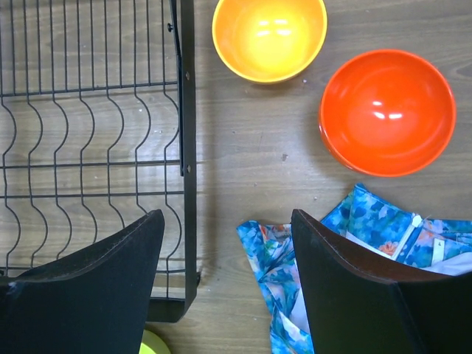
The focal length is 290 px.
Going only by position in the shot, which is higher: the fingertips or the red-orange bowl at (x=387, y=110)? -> The red-orange bowl at (x=387, y=110)
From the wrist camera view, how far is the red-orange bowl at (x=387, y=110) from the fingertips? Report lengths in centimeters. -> Roughly 20.9 centimeters
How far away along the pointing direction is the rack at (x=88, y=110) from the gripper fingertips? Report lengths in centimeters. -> Roughly 22.3 centimeters
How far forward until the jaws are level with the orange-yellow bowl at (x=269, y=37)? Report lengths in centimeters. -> Roughly 24.1 centimeters
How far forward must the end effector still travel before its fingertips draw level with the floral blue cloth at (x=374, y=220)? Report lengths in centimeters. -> Roughly 6.9 centimeters
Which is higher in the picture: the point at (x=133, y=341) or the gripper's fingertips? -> The gripper's fingertips
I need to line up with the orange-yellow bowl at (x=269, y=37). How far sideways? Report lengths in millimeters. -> 43 millimeters to the right
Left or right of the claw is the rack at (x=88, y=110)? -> Left
